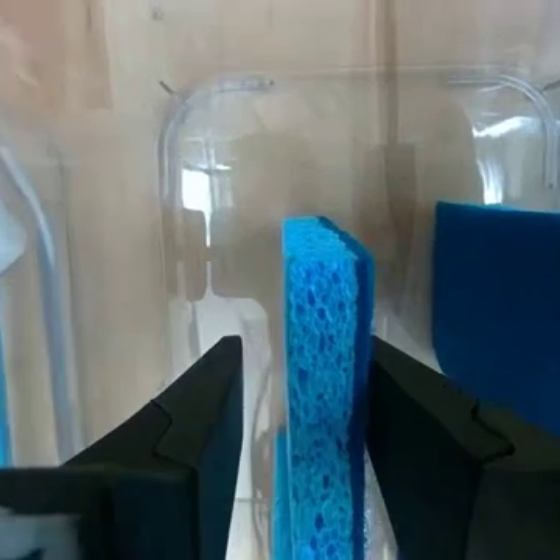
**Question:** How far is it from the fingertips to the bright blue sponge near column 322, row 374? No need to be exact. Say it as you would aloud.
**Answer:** Two centimetres

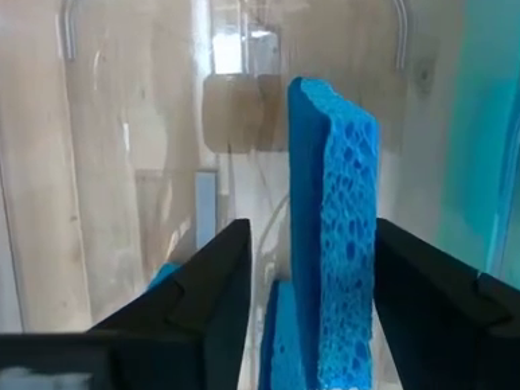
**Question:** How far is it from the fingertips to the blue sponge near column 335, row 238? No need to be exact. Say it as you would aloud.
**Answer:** Two centimetres

